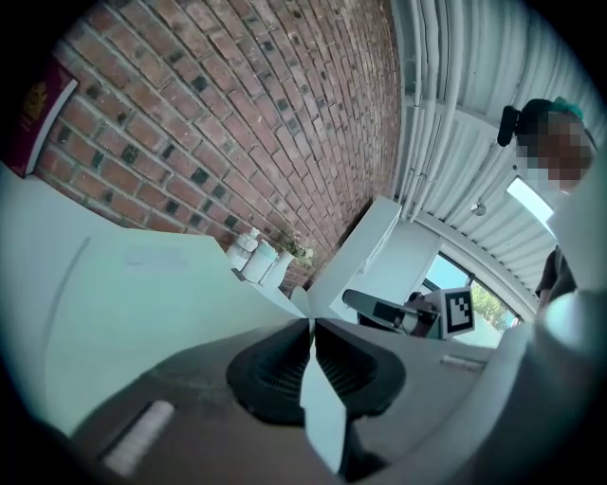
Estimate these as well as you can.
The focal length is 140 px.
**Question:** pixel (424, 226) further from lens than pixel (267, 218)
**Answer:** yes

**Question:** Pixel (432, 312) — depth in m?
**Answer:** 0.139 m

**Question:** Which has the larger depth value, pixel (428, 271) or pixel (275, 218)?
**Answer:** pixel (428, 271)

